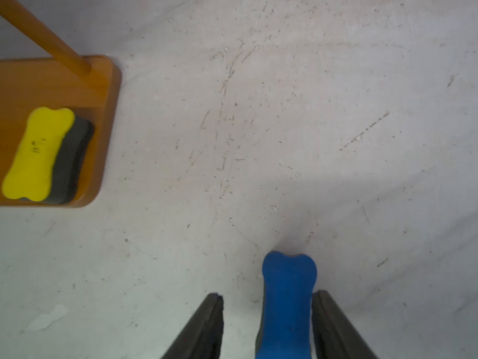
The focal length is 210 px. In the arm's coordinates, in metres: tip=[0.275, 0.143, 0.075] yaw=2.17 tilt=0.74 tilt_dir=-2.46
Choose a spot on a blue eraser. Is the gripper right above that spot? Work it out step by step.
Blue eraser: pixel (282, 356)
Going straight down, the gripper lands at: (272, 286)
Offset right in the image ≈ 0.006 m
Offset up in the image ≈ -0.037 m
Image right, in the arm's axes = (cos(yaw), sin(yaw)) = (cos(2.17), sin(2.17)) = (-0.564, 0.826)
Image up, in the arm's axes = (-sin(yaw), cos(yaw)) = (-0.826, -0.564)
Move = offset right × image right + offset up × image up = 0.006 × (-0.564, 0.826) + (-0.037) × (-0.826, -0.564) = (0.027, 0.026) m
Goal = tip + move = (0.275, 0.143) + (0.027, 0.026) = (0.302, 0.169) m
Distance to move = √(0.027² + 0.026²) = 0.037 m
Lined up (within 0.02 m)? 0.037 ≥ 0.02, so no
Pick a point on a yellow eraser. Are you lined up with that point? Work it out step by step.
Yellow eraser: pixel (28, 179)
Going straight down, the gripper lands at: (272, 286)
Offset right in the image ≈ -0.178 m
Offset up in the image ≈ 0.066 m
Image right, in the arm's axes = (cos(yaw), sin(yaw)) = (cos(2.17), sin(2.17)) = (-0.564, 0.826)
Image up, in the arm's axes = (-sin(yaw), cos(yaw)) = (-0.826, -0.564)
Move = offset right × image right + offset up × image up = -0.178 × (-0.564, 0.826) + 0.066 × (-0.826, -0.564) = (0.046, -0.184) m
Goal = tip + move = (0.275, 0.143) + (0.046, -0.184) = (0.321, -0.041) m
Distance to move = √(0.046² + (-0.184)²) = 0.190 m
Lined up (within 0.02 m)? 0.190 ≥ 0.02, so no
